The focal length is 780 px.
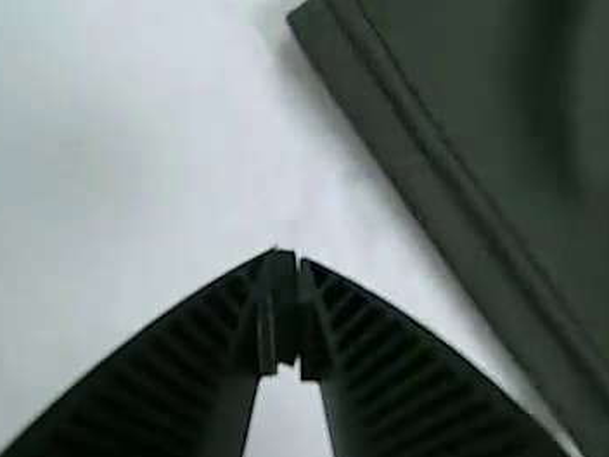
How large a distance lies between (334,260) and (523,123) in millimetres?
67

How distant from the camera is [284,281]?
128mm

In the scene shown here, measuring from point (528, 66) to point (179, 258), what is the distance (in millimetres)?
118

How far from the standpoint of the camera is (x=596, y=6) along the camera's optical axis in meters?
0.20

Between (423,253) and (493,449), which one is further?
(423,253)

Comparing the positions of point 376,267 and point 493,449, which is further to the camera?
point 376,267

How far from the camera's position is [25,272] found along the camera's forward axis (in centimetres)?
25.8

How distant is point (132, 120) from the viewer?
0.24 meters

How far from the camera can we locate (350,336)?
113mm

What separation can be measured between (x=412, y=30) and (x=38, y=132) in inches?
4.75

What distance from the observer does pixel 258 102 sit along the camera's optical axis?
0.23m

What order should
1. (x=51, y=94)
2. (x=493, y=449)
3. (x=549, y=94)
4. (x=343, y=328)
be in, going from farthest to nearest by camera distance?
(x=51, y=94) → (x=549, y=94) → (x=343, y=328) → (x=493, y=449)

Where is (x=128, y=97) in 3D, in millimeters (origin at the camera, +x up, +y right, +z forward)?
(39, -53, 235)

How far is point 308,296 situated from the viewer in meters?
0.12

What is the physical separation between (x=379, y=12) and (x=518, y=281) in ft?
0.27

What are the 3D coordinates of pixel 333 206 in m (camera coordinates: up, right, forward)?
(0.006, 0.008, 0.226)

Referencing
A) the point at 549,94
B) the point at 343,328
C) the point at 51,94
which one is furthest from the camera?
the point at 51,94

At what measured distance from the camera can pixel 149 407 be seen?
0.10 m

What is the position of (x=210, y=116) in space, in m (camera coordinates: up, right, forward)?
(0.033, -0.028, 0.230)

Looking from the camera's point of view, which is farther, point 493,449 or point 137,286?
point 137,286

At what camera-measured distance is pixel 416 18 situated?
0.21m

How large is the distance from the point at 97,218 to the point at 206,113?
0.05 m
